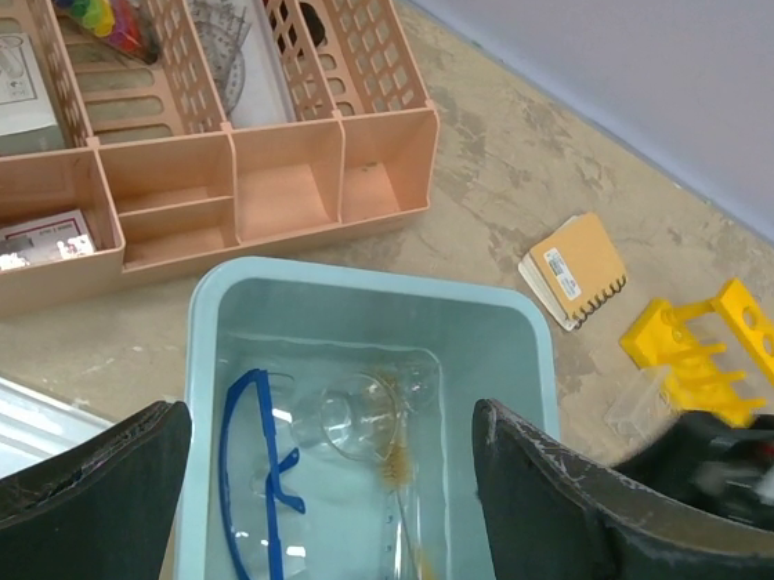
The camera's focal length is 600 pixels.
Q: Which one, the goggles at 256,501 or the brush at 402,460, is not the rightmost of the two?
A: the goggles
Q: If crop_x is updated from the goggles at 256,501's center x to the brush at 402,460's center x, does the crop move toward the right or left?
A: right
